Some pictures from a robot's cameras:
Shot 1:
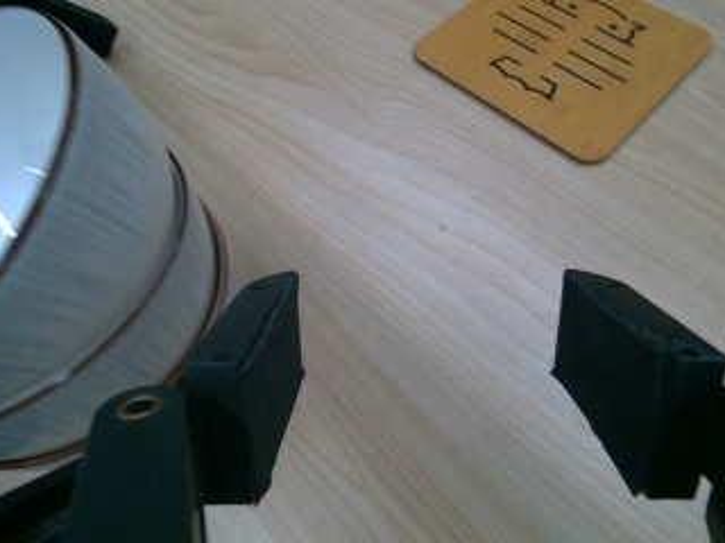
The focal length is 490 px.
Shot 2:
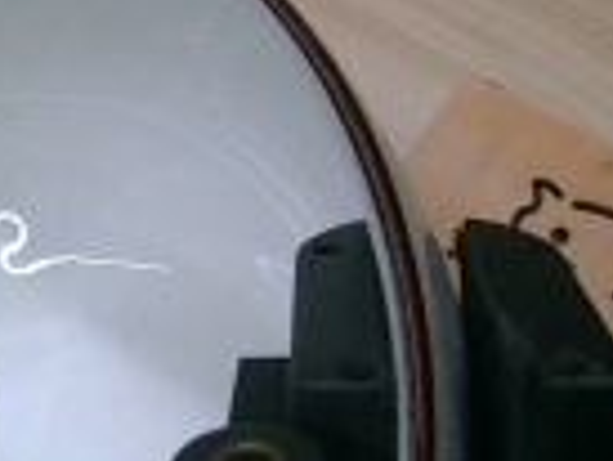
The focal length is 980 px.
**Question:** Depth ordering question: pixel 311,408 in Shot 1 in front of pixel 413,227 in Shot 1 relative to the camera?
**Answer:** yes

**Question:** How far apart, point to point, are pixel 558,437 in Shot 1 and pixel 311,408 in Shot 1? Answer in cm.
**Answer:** 10.7 centimeters

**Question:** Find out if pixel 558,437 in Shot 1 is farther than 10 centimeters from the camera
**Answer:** yes

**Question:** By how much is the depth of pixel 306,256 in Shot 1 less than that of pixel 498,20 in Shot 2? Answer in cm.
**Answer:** 7.9 centimeters

